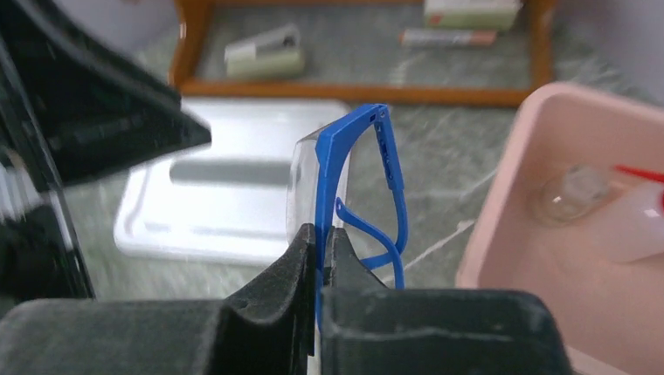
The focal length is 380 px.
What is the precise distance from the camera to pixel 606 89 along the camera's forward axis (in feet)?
1.506

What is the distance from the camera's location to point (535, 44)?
473mm

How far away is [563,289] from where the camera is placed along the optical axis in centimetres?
38.6

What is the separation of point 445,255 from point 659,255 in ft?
0.712

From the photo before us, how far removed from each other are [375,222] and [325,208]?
12.31 inches

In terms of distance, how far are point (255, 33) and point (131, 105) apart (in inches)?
17.00

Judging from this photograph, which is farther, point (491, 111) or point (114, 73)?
point (491, 111)

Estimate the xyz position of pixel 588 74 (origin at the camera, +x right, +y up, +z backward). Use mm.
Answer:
(326, 144, -470)

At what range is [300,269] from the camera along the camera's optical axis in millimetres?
98

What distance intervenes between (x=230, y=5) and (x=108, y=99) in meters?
0.485

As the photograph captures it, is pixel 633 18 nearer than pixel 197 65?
Yes

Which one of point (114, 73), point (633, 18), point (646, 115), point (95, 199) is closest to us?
point (114, 73)

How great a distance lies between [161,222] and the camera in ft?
1.560

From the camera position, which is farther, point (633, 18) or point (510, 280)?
point (633, 18)

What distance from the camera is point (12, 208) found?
527 mm

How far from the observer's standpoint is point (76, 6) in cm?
52.2

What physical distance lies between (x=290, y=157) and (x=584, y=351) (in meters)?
0.378

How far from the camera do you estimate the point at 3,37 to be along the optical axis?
15.3 centimetres

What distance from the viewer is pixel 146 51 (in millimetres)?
602

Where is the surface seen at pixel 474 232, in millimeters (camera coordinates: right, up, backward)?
(109, -34, -286)

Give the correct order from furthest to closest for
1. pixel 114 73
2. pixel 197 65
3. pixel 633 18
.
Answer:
1. pixel 197 65
2. pixel 633 18
3. pixel 114 73

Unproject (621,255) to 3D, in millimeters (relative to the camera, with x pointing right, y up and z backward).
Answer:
(287, -67, -364)

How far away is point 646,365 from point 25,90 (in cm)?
51.6
